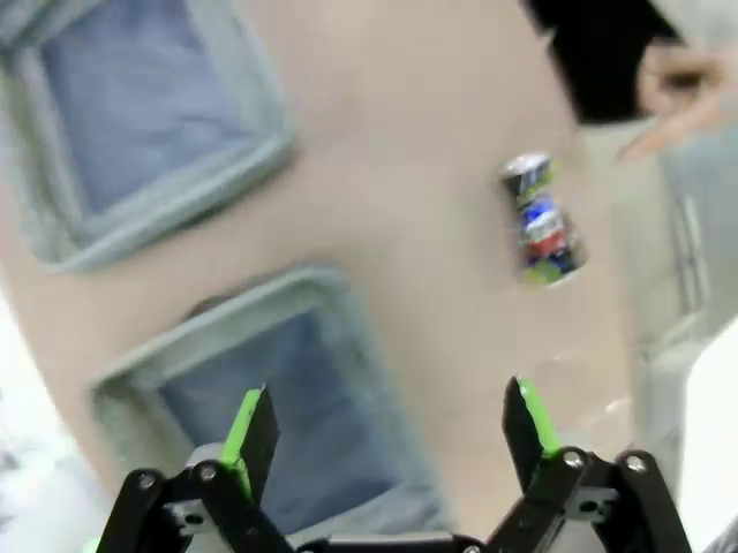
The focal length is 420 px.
<question>What's the depth to the dark can @ (x=542, y=219) in m?</question>
<answer>0.341</answer>
<question>Who's farther from the camera here, the surface at (x=301, y=97) or the surface at (x=616, y=228)?</question>
<answer>surface at (x=616, y=228)</answer>
<question>Depth estimate for the surface at (x=51, y=228), please. Use m.</question>
<answer>0.272</answer>
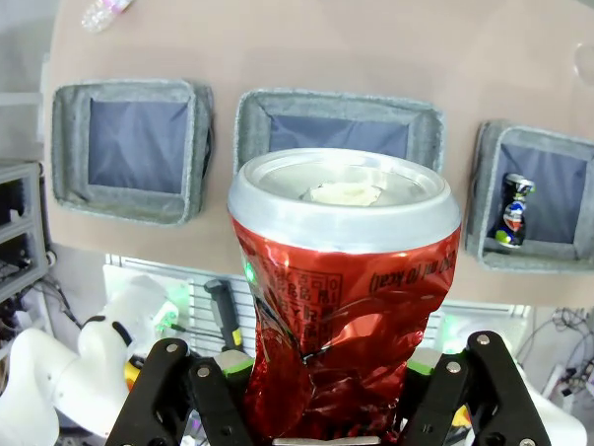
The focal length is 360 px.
<question>What's the depth to the bottle @ (x=106, y=3) in m?</question>
<answer>0.469</answer>
<question>Who's farther from the camera here, the surface at (x=316, y=54) or the surface at (x=166, y=327)?</question>
<answer>surface at (x=166, y=327)</answer>
<question>Depth estimate for the surface at (x=358, y=9), please. Use m.</question>
<answer>0.482</answer>
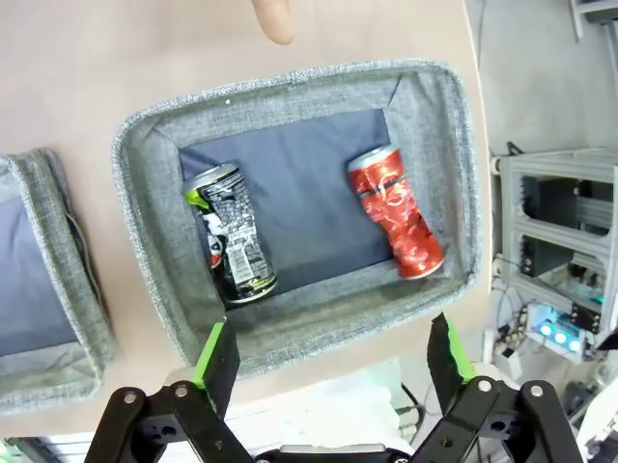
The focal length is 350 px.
<question>What's the depth to the surface at (x=284, y=13) in m?</question>
<answer>0.291</answer>
<question>Who's farther from the camera here, the dark can @ (x=230, y=233) or the surface at (x=152, y=251)?</question>
<answer>dark can @ (x=230, y=233)</answer>
<question>Depth estimate for the surface at (x=414, y=104), please. Use m.</question>
<answer>0.330</answer>
